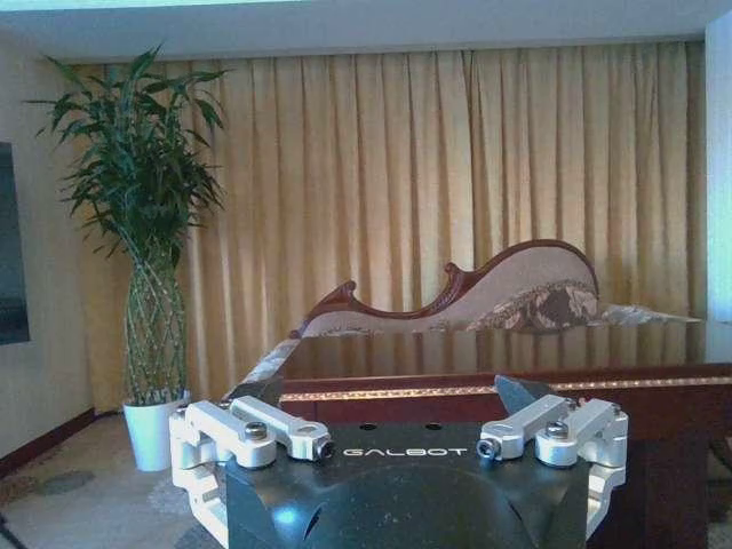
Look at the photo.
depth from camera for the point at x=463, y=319 The point at x=463, y=319 sits about 241 centimeters away.
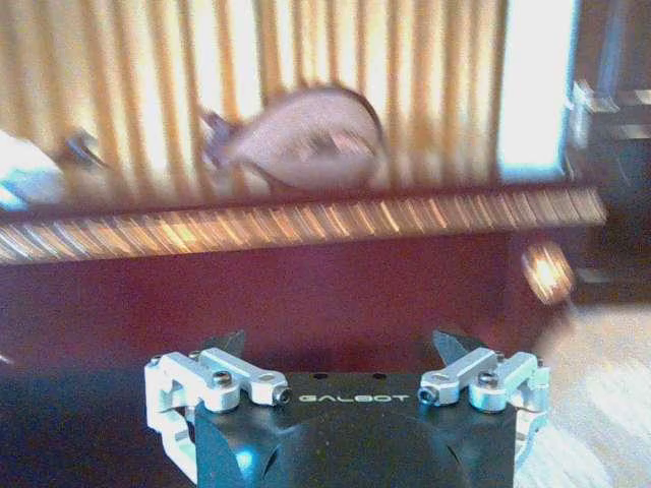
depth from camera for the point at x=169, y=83 The point at x=169, y=83 sits about 212 centimeters away.
